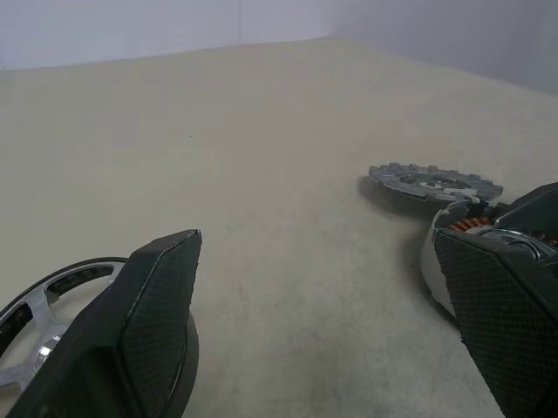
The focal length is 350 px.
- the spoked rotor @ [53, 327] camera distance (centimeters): 13.1
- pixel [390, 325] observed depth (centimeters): 16.4
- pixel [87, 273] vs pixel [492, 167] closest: pixel [87, 273]
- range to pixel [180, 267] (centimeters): 8.2
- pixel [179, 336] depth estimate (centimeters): 8.0
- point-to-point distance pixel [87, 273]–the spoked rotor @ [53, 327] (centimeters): 2.4
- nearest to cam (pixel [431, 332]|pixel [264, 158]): pixel [431, 332]
